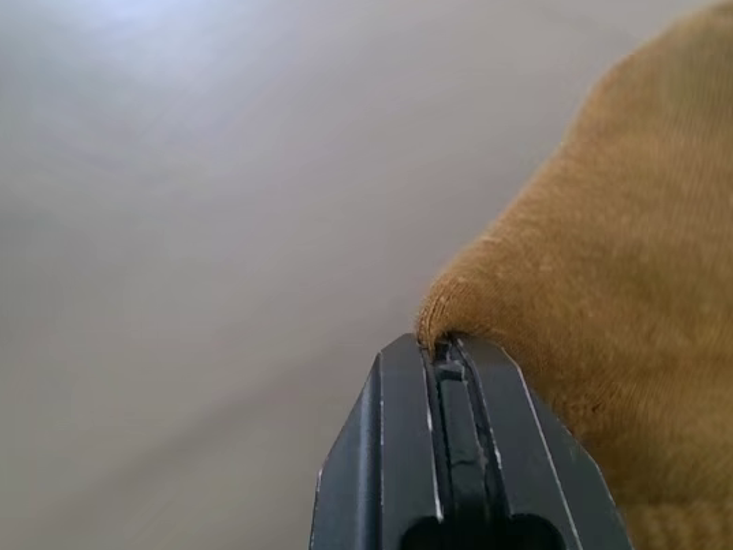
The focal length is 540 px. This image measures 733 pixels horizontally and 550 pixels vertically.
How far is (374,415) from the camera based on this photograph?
0.068 meters

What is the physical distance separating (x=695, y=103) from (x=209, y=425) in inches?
5.71

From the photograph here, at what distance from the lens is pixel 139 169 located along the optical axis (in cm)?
19.6

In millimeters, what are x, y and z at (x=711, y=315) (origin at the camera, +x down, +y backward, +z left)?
(8, -100, -66)

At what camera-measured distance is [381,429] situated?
0.066 m

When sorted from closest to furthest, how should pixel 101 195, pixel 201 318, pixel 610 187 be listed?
pixel 610 187 → pixel 201 318 → pixel 101 195

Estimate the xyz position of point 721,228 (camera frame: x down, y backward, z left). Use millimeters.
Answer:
(-10, -110, -74)

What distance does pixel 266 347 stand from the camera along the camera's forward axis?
14.6cm

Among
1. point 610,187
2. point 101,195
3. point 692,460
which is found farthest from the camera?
point 101,195

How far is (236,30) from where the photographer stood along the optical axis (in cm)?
25.1

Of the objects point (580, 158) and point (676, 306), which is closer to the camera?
point (676, 306)

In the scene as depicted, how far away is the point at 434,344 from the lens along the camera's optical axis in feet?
0.282

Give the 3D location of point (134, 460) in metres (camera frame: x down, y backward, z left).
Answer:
(0.045, -0.129, 0.056)

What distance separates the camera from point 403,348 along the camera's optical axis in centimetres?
8.2

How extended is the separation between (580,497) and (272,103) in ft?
0.632

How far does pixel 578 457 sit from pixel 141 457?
10.6 centimetres

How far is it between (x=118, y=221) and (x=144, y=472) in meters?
0.090

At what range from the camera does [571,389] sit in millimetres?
92

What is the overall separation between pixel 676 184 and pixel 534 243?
4.1cm

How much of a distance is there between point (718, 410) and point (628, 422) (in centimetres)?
1.6

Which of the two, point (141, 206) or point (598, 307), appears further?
point (141, 206)

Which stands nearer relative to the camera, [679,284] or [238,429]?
[679,284]

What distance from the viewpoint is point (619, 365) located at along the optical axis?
0.095m
